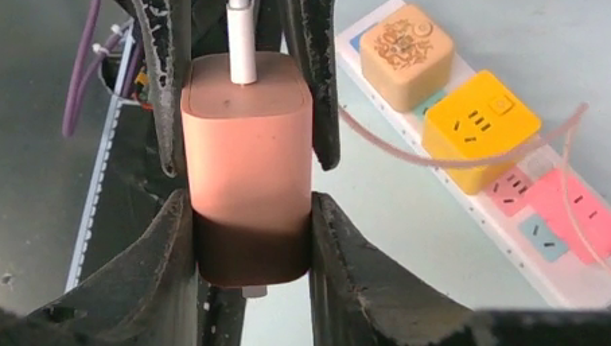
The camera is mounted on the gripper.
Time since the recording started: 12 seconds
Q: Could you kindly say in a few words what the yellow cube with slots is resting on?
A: On the white strip
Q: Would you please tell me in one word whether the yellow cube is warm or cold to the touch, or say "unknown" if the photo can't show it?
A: Unknown
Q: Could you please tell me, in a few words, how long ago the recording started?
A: 12 seconds ago
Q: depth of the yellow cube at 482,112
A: approx. 41.9 centimeters
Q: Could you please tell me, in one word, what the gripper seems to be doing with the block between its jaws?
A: Holding
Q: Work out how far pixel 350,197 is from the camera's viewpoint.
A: approx. 50.1 centimeters
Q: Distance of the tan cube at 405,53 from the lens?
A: approx. 44.1 centimeters
